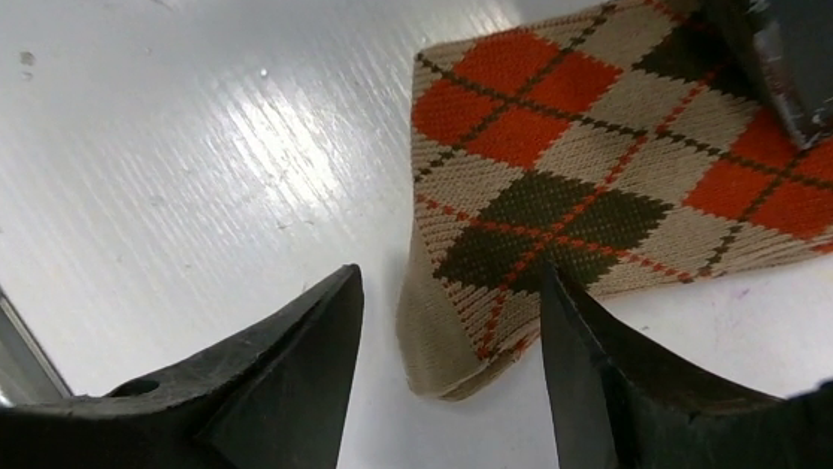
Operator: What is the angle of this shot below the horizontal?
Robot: 81 degrees
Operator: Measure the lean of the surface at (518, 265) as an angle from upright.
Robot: 83 degrees
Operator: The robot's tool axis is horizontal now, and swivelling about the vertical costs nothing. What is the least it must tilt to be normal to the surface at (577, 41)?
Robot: 70 degrees
